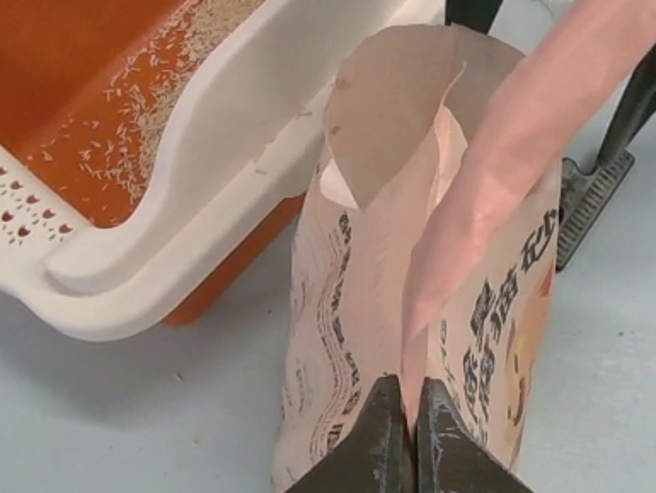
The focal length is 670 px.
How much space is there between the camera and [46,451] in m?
0.46

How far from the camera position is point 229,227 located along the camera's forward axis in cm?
36.8

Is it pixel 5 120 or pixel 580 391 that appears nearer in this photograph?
pixel 580 391

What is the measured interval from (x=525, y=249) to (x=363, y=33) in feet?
0.69

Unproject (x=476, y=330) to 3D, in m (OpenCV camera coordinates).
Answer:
(0.046, 0.026, 0.201)

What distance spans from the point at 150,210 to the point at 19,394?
8.25 inches

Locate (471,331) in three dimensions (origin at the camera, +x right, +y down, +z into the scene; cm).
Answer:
(4.4, 2.6, 19.8)

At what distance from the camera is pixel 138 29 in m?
0.58

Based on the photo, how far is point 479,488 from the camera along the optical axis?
8.3 centimetres

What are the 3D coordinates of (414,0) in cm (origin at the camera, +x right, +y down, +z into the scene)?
(5.3, -14.5, 40.4)

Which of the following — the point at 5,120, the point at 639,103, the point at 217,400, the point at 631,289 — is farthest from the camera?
the point at 5,120

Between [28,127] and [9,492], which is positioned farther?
[28,127]

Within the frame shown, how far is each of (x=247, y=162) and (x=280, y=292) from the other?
0.12 m

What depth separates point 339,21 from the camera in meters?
0.38

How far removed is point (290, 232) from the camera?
0.48 m

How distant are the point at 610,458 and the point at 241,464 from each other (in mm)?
230

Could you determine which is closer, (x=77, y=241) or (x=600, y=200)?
(x=77, y=241)

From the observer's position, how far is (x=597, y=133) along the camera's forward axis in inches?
18.25

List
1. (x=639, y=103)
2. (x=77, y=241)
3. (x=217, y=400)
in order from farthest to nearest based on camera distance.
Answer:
1. (x=217, y=400)
2. (x=77, y=241)
3. (x=639, y=103)

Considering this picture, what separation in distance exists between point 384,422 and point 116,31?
529 mm

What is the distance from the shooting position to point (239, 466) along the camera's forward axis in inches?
16.69

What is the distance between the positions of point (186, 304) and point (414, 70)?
25.3cm

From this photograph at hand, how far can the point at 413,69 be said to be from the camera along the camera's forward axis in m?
0.23
